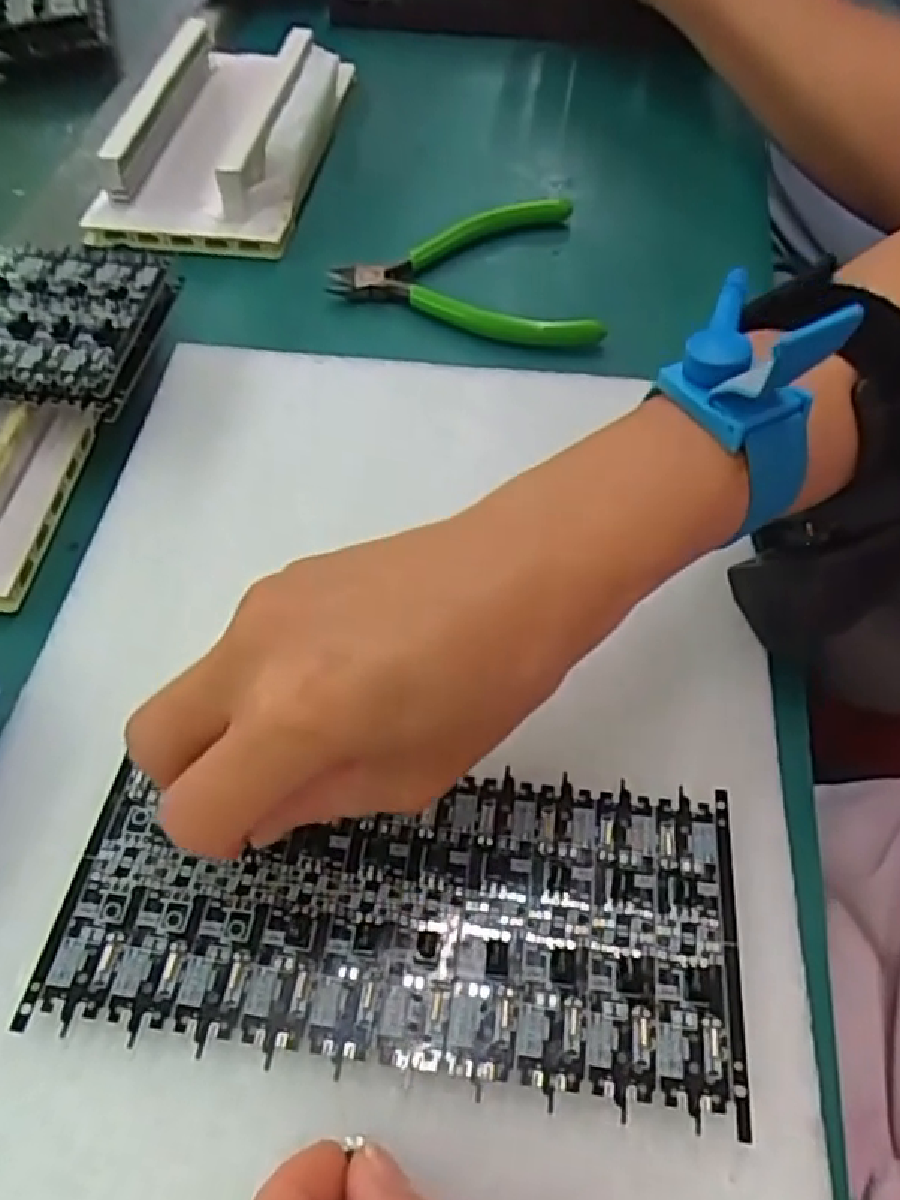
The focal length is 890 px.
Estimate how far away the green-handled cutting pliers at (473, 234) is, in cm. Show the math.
Edge pixels: (328, 288), (569, 221)
Physical size across the view ≈ 10.8 cm
Apparent size = √((569 - 328)² + (288 - 221)²) = 250 px
Depth = focal length · physical size / apparent size = 890 · 10.8 / 250 = 38.4 cm
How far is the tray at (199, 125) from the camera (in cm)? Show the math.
Edge pixels: (293, 27), (206, 254)
Physical size across the view ≈ 11.8 cm
Apparent size = √((293 - 206)² + (254 - 27)²) = 243 px
Depth = focal length · physical size / apparent size = 890 · 11.8 / 243 = 43.2 cm
